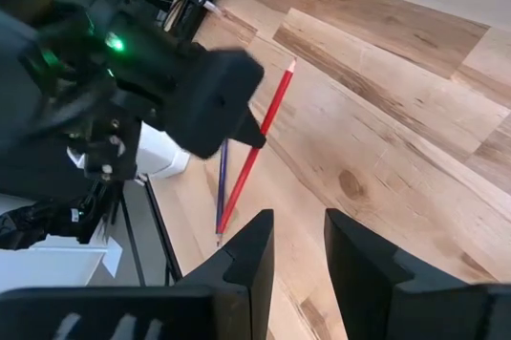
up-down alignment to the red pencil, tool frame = 34mm up.
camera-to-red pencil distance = 245mm.
